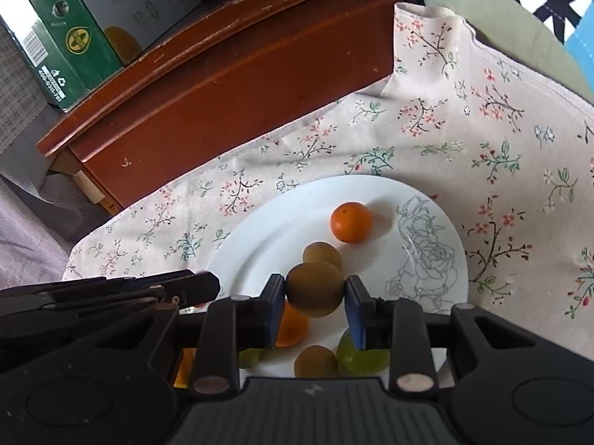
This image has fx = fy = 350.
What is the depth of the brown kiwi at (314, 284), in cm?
14.6
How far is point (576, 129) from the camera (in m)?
0.149
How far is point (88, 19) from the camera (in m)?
0.252
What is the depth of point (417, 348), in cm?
7.0
